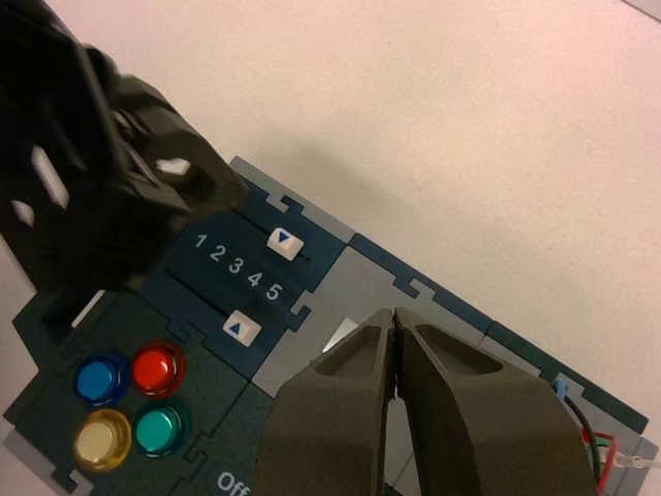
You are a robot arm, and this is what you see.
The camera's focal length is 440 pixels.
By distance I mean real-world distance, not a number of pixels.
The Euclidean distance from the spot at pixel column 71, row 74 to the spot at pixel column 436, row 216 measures 0.28 meters.
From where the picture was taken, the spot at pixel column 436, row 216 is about 0.36 meters away.
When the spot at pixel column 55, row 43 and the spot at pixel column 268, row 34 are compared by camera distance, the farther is the spot at pixel column 268, row 34.
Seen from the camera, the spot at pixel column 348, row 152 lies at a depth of 0.39 meters.
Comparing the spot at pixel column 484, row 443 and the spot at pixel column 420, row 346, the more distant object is the spot at pixel column 420, row 346.
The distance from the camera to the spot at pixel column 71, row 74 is 0.14 meters.
